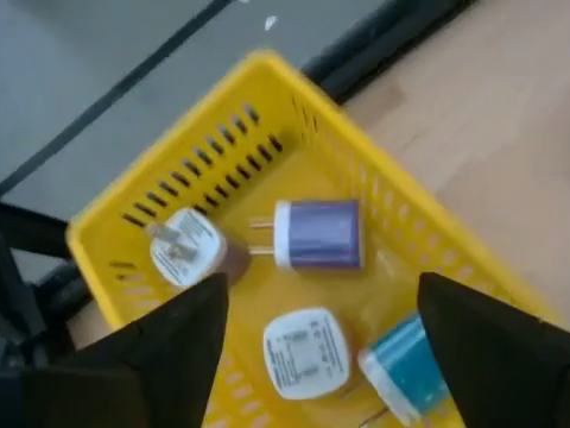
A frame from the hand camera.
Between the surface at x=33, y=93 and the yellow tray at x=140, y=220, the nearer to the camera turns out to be the yellow tray at x=140, y=220.
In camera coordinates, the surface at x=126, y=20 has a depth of 1400 millimetres.
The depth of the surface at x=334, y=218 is 150 millimetres.
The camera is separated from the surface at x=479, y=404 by 78 millimetres.
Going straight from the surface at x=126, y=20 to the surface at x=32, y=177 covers 656 millimetres.
